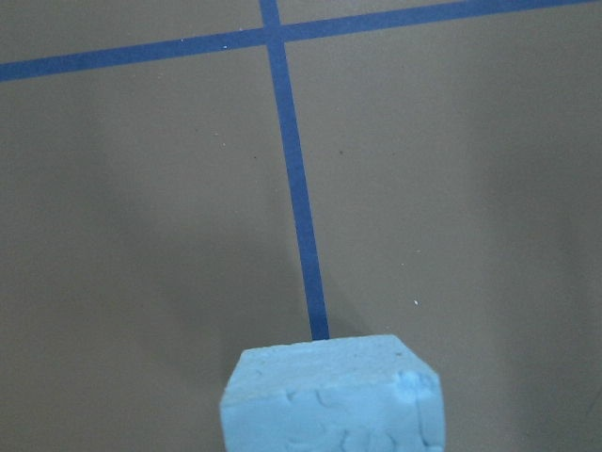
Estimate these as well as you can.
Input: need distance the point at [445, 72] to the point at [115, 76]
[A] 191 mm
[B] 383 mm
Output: A
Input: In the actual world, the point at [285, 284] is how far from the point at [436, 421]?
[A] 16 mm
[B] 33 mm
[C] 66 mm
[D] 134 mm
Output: D
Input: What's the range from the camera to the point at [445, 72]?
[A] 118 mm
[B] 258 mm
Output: B
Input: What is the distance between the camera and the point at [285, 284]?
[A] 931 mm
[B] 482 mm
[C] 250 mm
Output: C
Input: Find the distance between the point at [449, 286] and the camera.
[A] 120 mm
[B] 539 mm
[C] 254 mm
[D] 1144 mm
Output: C
